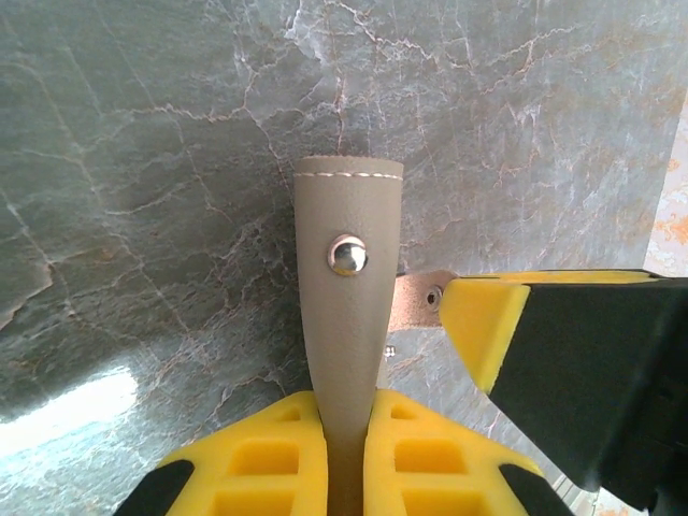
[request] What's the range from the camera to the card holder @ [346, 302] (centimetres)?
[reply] ~6.9 centimetres.
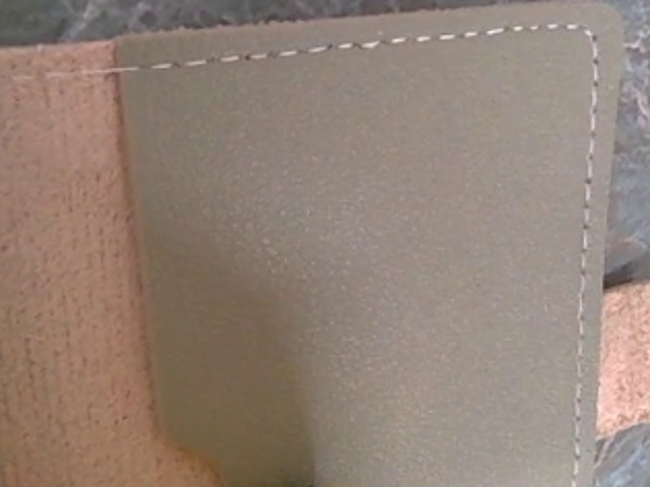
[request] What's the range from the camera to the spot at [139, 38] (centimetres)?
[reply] ~7.6 centimetres.
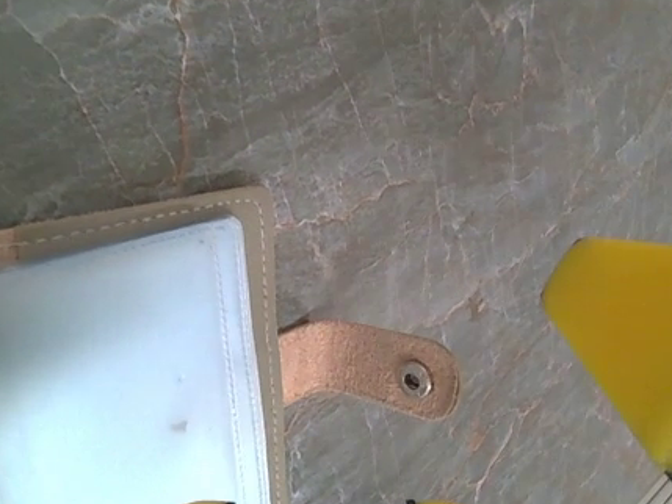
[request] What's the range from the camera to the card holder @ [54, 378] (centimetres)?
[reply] ~11.2 centimetres.
